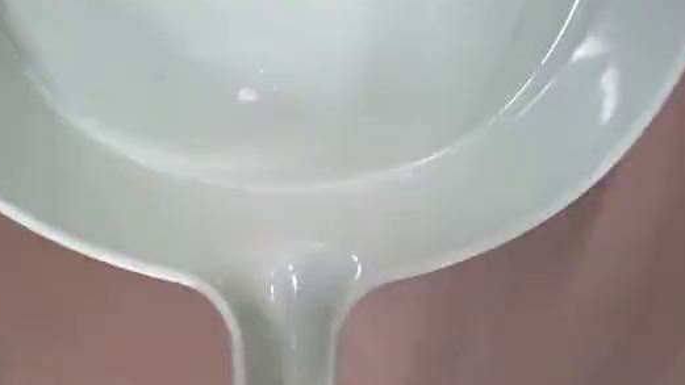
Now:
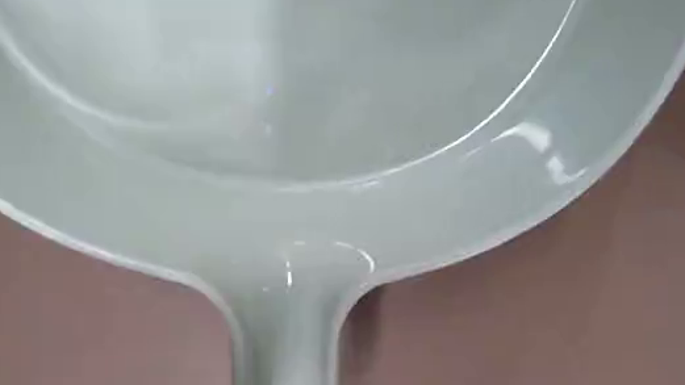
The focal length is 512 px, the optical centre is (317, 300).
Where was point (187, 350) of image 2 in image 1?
[389, 374]
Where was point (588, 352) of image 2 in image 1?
out of view
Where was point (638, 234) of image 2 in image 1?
[672, 383]
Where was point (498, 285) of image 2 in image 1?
out of view
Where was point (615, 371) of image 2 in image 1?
out of view
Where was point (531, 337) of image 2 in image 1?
out of view
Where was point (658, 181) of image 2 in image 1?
out of view
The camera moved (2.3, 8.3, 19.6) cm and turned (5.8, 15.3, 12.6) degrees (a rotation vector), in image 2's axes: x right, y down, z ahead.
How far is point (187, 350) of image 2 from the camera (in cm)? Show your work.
In image 1: (389, 374)
Lens distortion: small
Without the rotation = (389, 374) rotated by (-5.8, -15.3, -12.6) degrees = (273, 424)
Disparity in x = 273 - 187 = 86 px
Pixels from centre = 273 - 317 = -44 px
Depth = (focal length * move right - pixels from centre * move ahead) / disparity = (512 * 2.3 - (-44) * 19.6) / 86 = (1177.6 - (-862.4)) / 86 = 2040 / 86 = 23.7 cm
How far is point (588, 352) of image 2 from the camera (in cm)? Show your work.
In image 1: out of view, so can't triangulate
Depth by eye: about 24.5 cm
